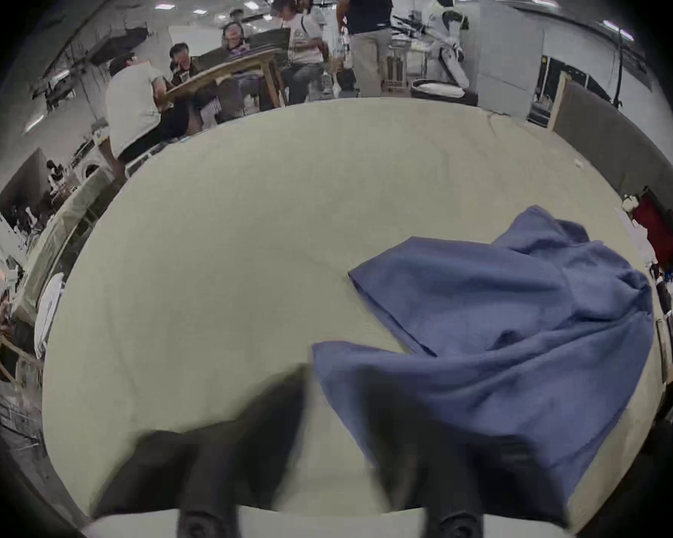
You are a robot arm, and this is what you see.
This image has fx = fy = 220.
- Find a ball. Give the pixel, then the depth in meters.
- I'd need a view that shows the ball, and this one doesn't.
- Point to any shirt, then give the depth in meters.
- (500, 328), 0.13m
